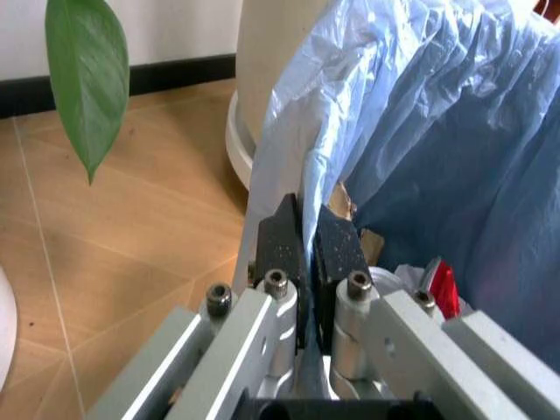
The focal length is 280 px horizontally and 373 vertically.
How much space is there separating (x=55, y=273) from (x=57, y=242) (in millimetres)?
44

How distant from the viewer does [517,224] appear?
0.19 meters

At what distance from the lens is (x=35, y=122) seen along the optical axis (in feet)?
1.87

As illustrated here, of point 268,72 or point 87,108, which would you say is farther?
point 268,72

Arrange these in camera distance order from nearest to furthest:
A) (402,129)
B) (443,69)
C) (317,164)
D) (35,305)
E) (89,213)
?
(317,164)
(443,69)
(402,129)
(35,305)
(89,213)

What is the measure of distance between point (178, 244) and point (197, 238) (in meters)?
0.04

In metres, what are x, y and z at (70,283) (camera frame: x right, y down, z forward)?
(-0.328, 0.086, 0.444)

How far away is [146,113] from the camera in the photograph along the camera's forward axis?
0.68 meters

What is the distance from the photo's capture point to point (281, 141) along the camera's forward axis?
0.13 m

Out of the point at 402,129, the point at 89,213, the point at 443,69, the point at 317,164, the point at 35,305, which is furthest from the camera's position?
the point at 89,213

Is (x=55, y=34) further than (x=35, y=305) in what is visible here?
No

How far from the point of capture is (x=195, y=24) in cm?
73.5

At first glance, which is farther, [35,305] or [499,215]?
[35,305]

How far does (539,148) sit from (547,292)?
0.244ft

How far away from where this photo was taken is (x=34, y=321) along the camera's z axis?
0.41 m

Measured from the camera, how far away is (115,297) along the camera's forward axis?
0.46 metres

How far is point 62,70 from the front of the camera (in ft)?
0.54

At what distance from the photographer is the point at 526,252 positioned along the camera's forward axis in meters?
0.19

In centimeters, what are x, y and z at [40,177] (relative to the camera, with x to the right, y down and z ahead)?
(-43.5, -4.7, 51.6)

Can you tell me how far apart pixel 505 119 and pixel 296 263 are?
0.561 feet

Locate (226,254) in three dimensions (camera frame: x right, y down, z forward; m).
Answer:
(-0.101, 0.063, 0.556)

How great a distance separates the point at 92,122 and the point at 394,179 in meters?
0.21

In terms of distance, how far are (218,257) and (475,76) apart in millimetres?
462
